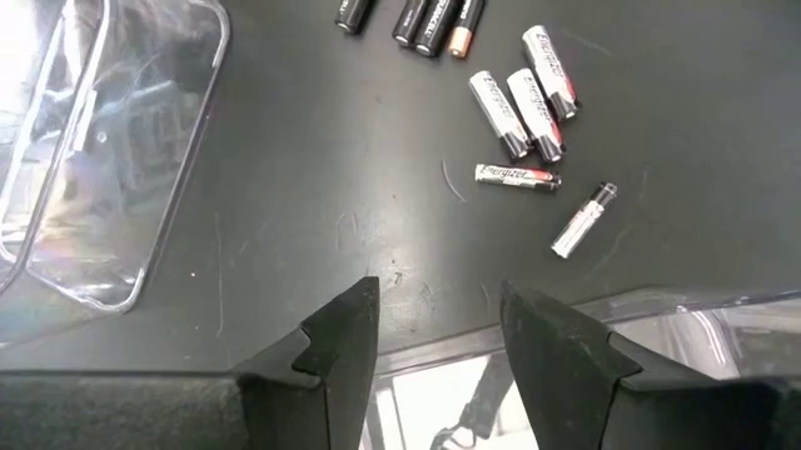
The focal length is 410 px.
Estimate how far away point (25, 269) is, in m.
0.297
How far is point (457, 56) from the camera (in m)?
0.228
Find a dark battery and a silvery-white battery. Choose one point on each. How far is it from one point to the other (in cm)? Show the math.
Dark battery: at (438, 20), depth ~ 21.9 cm
Silvery-white battery: at (510, 131), depth ~ 20.9 cm
Offset across the image ~ 7.3 cm
Depth offset = 21.9 - 20.9 = 1.0 cm
Straight-line distance = sqrt(offset across the image**2 + depth offset**2) = sqrt(7.3**2 + 1.0**2) = 7.4 cm
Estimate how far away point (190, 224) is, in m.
0.267
